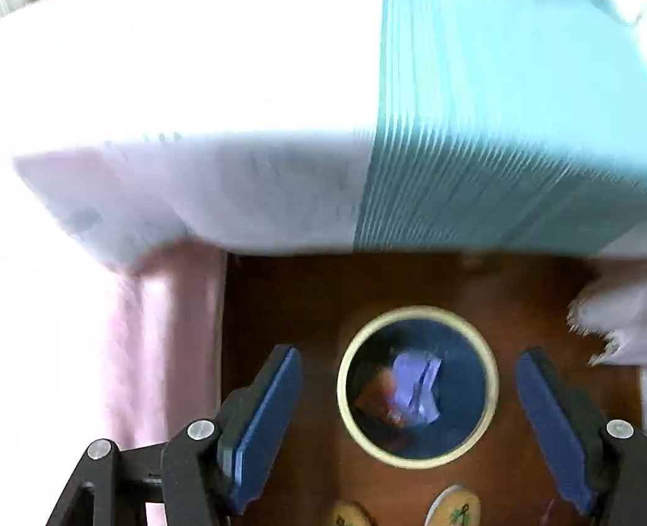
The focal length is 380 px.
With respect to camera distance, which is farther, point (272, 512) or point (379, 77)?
point (272, 512)

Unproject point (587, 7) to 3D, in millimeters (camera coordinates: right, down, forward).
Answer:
(249, -259, 246)

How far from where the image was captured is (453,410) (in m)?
0.686

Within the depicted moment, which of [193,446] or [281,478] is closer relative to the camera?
[193,446]

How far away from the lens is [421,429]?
71.8 cm

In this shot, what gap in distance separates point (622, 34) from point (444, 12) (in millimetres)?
207

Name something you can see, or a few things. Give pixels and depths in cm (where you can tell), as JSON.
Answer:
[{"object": "dark wooden floor", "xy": [280, 330], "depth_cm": 82.5}, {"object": "counter", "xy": [244, 70]}, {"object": "pale pink cloth", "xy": [21, 330]}, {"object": "round trash bin", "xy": [359, 429]}]

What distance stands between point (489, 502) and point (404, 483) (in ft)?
0.724

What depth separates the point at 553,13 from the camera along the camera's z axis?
0.772ft

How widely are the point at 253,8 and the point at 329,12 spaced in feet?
0.185

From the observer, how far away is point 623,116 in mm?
198

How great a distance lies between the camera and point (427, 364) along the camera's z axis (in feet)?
2.376

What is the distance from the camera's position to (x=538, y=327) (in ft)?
2.718

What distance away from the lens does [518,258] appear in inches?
34.67

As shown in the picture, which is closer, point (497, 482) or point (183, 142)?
point (183, 142)

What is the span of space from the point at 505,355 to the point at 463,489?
0.341 m

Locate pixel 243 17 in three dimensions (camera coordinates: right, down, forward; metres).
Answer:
(-0.065, -0.169, 0.225)

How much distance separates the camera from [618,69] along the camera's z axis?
0.706ft
